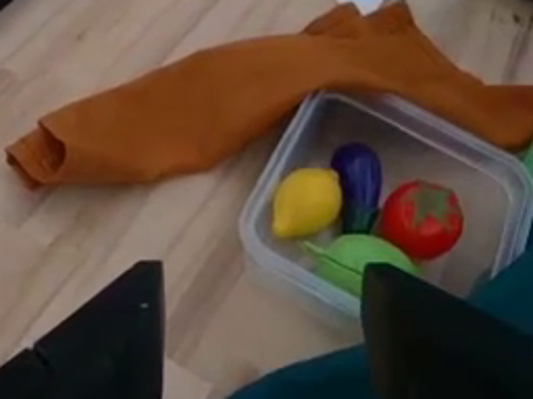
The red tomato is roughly 5.4 cm across.
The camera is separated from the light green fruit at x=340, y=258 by 43.5 cm.
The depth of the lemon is 45.6 cm.
